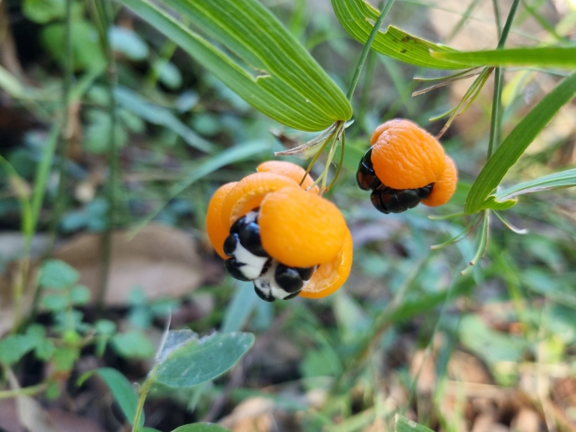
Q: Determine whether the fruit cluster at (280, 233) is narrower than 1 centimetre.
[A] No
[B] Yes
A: A
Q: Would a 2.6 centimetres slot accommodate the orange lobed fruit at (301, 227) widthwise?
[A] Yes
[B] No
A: A
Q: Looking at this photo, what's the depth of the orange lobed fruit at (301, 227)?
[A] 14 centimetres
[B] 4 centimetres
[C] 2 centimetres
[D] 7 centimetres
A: D
